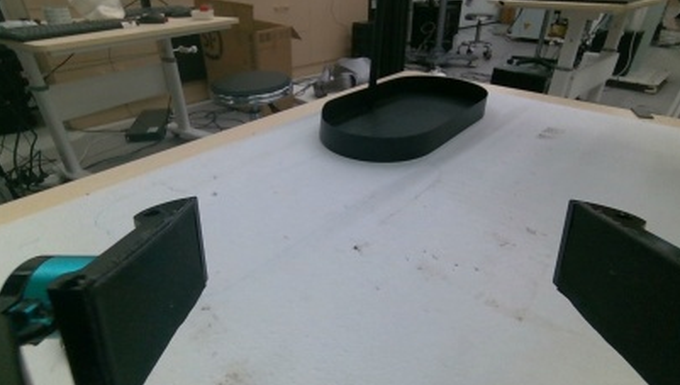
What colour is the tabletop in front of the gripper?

The tabletop is white.

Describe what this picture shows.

Two dark gripper fingers reach over a smudged pale table holding an oval tray, with desks, stools and a cardboard box in the cluttered room behind.

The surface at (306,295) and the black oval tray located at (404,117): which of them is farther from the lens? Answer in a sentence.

The black oval tray located at (404,117), it's more distant.

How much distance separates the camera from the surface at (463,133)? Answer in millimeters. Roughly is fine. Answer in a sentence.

It's 481 mm away.

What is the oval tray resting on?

The oval tray is resting on the table.

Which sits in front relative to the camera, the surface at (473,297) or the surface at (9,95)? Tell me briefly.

Looks like the surface at (473,297).

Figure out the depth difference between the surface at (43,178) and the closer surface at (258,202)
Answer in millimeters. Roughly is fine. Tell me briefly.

Roughly 1287 mm farther from the camera.

